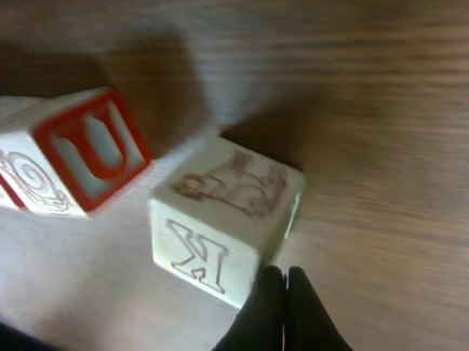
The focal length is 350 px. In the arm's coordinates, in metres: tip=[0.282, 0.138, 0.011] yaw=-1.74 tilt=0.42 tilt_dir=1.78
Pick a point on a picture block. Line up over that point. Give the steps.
Picture block: at (224, 204)
Spot straight below the gripper: (308, 230)
Offset right in the image ≈ -0.016 m
Offset up in the image ≈ 0.023 m
Image right, in the arm's axes = (cos(yaw), sin(yaw)) = (cos(-1.74), sin(-1.74)) = (-0.168, -0.986)
Image up, in the arm's axes = (-sin(yaw), cos(yaw)) = (0.986, -0.168)
Move = offset right · image right + offset up · image up = -0.016 · (-0.168, -0.986) + 0.023 · (0.986, -0.168) = (0.025, 0.012) m
New position = tip + move = (0.282, 0.138) + (0.025, 0.012) = (0.307, 0.150) m
Distance to move = √(0.025² + 0.012²) = 0.028 m
Lined up before moving (within 0.02 m)? 0.028 ≥ 0.02, so no
